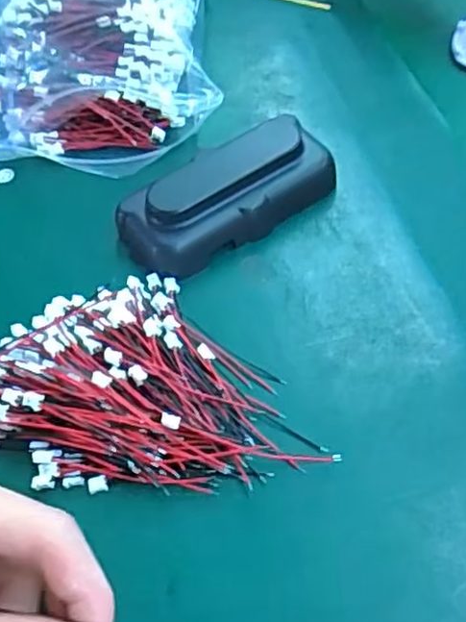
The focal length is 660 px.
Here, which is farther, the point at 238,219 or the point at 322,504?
the point at 238,219

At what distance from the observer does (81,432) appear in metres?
0.263

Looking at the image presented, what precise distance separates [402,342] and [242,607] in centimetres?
12.6

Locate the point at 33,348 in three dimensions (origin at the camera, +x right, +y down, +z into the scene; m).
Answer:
(-0.085, 0.016, 0.291)

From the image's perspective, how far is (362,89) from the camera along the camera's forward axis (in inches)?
14.76

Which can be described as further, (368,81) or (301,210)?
(368,81)

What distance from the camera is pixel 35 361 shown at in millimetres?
287

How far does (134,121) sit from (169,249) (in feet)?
0.319

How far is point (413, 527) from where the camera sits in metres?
0.237

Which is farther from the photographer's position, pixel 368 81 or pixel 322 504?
pixel 368 81

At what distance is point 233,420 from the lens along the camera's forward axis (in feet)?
0.877

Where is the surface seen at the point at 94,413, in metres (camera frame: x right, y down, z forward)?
(-0.054, 0.041, 0.266)

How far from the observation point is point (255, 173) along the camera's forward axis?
0.313m

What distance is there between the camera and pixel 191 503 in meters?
0.251

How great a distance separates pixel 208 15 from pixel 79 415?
0.896 ft

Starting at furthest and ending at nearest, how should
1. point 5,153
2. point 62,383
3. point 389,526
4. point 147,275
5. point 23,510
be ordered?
point 5,153 > point 147,275 > point 62,383 > point 389,526 > point 23,510

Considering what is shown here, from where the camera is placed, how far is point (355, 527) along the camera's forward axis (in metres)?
0.240

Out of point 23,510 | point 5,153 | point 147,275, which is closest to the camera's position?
point 23,510

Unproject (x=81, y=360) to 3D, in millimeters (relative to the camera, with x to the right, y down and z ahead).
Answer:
(-63, 21, 284)

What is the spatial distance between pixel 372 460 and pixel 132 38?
266 mm

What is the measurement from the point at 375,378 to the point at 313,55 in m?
0.220

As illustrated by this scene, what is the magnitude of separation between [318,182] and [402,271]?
0.065 m

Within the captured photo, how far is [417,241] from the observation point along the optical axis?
0.310 m
